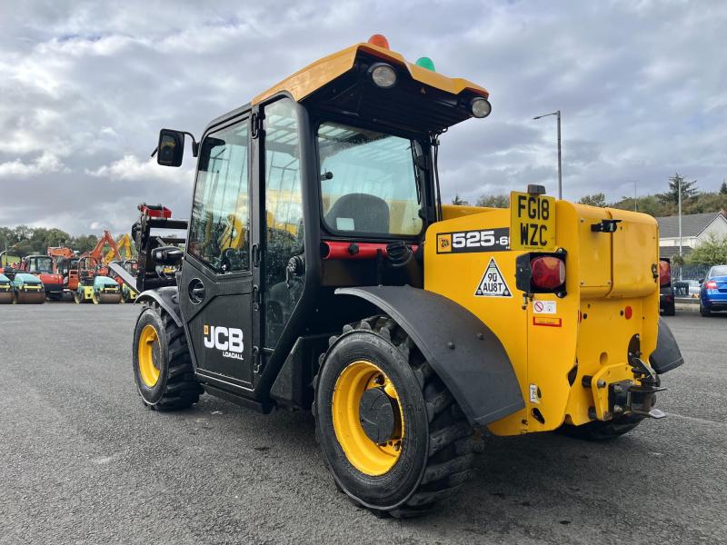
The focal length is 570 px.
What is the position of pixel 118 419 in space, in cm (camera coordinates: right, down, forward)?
(-212, 127, 490)

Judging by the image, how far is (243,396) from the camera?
402 centimetres

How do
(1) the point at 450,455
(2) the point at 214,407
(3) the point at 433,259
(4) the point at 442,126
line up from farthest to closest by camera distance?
(2) the point at 214,407 → (4) the point at 442,126 → (3) the point at 433,259 → (1) the point at 450,455

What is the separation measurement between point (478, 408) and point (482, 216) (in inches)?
42.4

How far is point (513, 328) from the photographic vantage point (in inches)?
117

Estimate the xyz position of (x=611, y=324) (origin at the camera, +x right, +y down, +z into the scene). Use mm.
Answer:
(1407, 297, 3217)

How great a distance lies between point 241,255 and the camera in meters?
4.08

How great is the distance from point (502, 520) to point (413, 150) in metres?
2.56

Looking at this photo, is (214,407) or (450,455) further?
(214,407)

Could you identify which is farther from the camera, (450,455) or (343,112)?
(343,112)

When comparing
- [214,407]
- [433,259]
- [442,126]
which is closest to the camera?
[433,259]

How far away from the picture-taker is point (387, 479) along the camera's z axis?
2.89m

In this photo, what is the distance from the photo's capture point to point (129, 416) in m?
4.99

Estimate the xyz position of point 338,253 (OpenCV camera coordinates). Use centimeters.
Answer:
(-15, -11, 347)

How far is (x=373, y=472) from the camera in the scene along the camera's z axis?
3043mm

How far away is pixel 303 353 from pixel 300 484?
78 cm

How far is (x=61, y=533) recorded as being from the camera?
2.80 meters

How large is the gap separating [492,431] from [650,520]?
881 mm

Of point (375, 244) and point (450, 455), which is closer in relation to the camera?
point (450, 455)

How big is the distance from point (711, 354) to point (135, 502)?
26.1ft

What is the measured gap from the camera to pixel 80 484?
341 centimetres

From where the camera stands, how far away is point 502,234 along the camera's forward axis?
3.02 metres

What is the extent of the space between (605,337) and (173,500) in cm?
259
